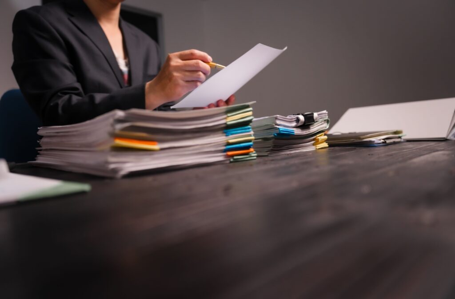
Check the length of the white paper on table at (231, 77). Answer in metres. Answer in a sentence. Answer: The actual length of the white paper on table at (231, 77) is close to 0.284 metres.
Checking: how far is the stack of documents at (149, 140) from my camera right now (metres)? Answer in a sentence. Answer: Judging by eye, the stack of documents at (149, 140) is 0.743 metres from the camera.
